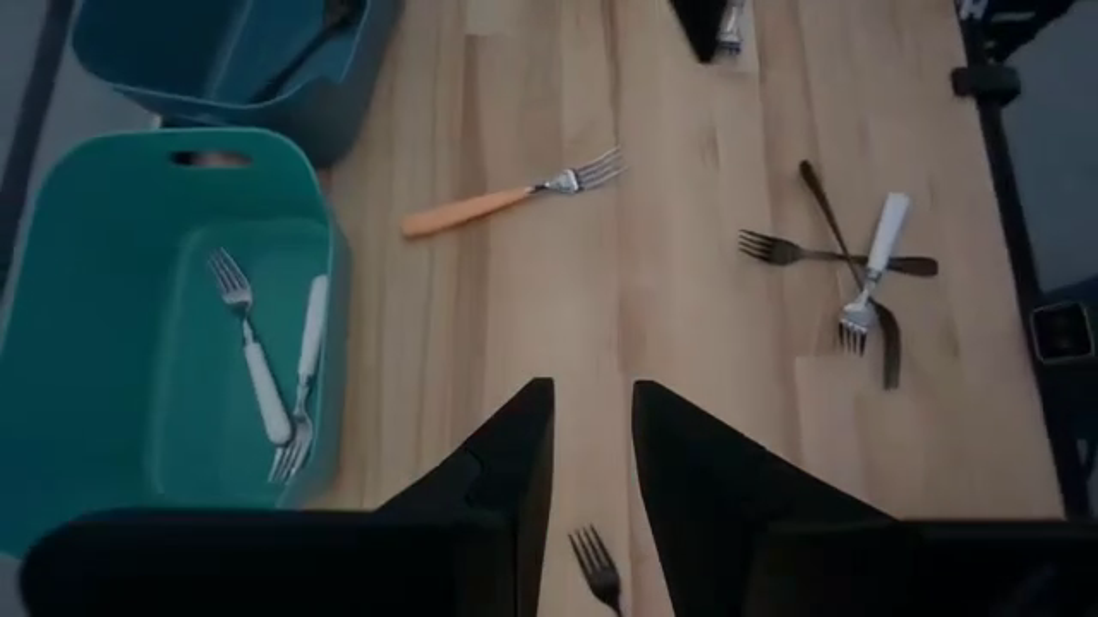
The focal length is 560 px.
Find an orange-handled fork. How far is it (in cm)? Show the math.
Location: (577, 179)
Endpoints: (403, 234), (621, 162)
Span in pixels = sqrt((621 - 403)^2 + (234 - 162)^2) = 230 px
Physical span: about 20.3 cm
Distance from the camera = focal length * physical span / span in pixels = 560 * 20.3 / 230 = 49.4 cm
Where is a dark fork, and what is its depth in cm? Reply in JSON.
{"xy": [596, 563], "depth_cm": 41.7}
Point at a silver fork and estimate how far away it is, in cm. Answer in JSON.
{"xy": [860, 311], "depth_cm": 46.1}
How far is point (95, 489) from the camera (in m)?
0.382
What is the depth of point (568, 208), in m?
0.488
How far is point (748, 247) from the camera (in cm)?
47.7
